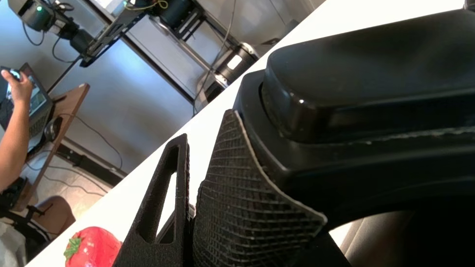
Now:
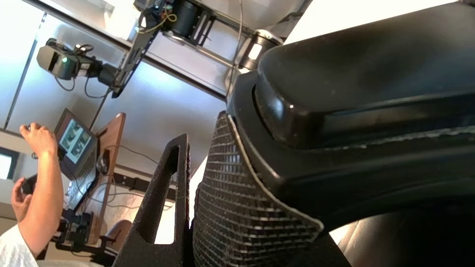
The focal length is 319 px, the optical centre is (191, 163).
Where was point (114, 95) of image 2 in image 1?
[82, 64]
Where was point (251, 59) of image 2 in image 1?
[228, 68]
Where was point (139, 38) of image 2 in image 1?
[125, 14]
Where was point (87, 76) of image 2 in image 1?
[59, 35]
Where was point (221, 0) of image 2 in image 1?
[214, 5]
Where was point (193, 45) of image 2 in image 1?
[176, 38]
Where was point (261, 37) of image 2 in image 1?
[243, 50]
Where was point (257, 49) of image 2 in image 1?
[236, 60]
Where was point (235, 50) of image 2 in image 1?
[216, 56]
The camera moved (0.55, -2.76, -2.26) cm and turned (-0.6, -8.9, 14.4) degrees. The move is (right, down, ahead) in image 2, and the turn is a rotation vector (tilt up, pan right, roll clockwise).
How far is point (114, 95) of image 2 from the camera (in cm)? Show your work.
Same point in image 1: (82, 64)
Lens distortion: small
Corrected for the turn = (82, 64) rotated by (0.6, 8.9, -14.4) degrees = (114, 88)
Shift in y = 88 - 95 = -7 px, too small to triangulate
Depth by eye: about 126.4 cm
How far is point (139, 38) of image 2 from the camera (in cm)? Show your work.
Same point in image 1: (125, 14)
Lens distortion: small
Corrected for the turn = (125, 14) rotated by (0.6, 8.9, -14.4) degrees = (140, 29)
Shift in y = 29 - 38 = -9 px, too small to triangulate
Depth by eye: about 116.2 cm
